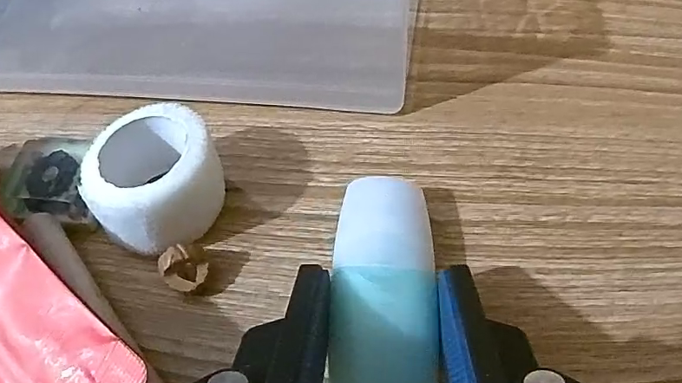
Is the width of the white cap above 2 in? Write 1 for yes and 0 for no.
0
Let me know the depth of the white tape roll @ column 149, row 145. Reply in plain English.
The range from the camera to the white tape roll @ column 149, row 145 is 5.7 in.
